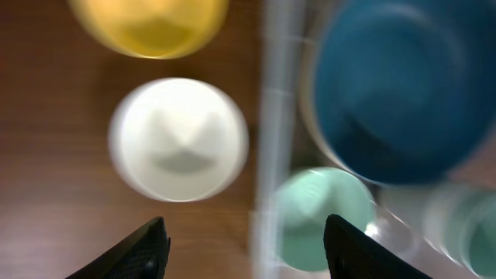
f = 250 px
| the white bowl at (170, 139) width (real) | 0.153 meters |
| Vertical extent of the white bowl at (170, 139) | 0.047 meters |
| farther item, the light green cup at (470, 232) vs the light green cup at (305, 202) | the light green cup at (305, 202) |
